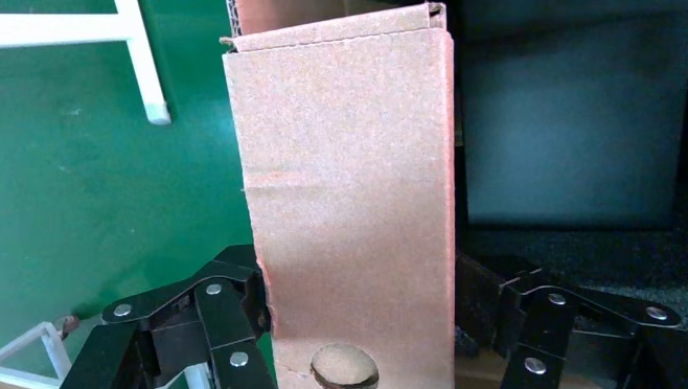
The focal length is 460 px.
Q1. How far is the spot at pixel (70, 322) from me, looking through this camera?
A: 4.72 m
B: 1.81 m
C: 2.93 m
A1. B

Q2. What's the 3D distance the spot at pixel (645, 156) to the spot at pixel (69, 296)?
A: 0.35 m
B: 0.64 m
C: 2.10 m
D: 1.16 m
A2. C

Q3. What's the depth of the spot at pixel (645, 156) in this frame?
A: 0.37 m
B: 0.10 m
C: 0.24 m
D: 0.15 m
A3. A

